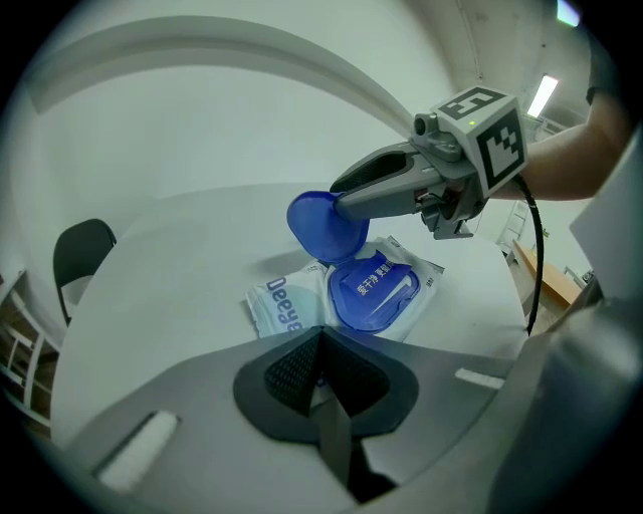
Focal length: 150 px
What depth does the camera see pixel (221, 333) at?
That's 3.7 in.
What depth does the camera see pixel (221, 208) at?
That's 13.2 in.
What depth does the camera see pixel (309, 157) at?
That's 30.6 in.
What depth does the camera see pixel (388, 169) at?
That's 6.1 in.
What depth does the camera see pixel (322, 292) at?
That's 4.8 in.
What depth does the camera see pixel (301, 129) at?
That's 26.0 in.
